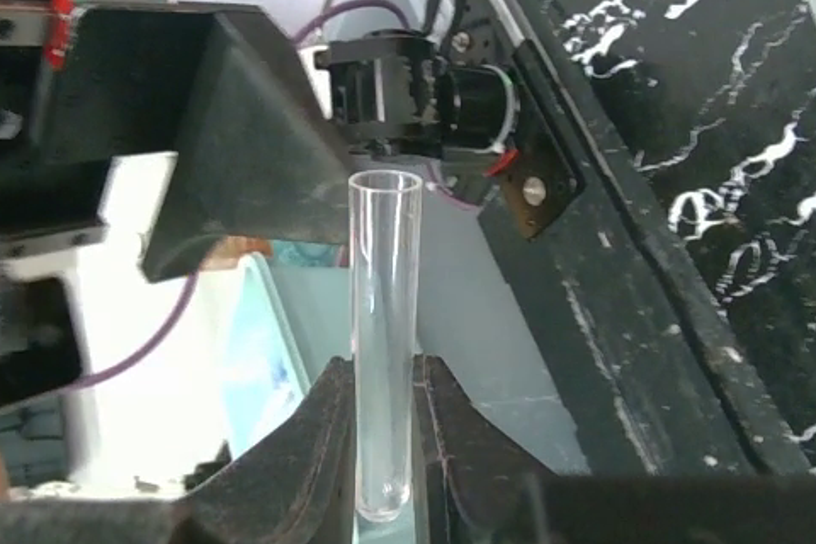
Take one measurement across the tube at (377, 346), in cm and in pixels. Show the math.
Real size ≈ 1.2 cm
Edges: (352, 346), (413, 346)
Apparent size = 413 - 352 = 61 px
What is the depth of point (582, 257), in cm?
50.2
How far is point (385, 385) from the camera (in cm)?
13.6
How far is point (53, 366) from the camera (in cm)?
24.1
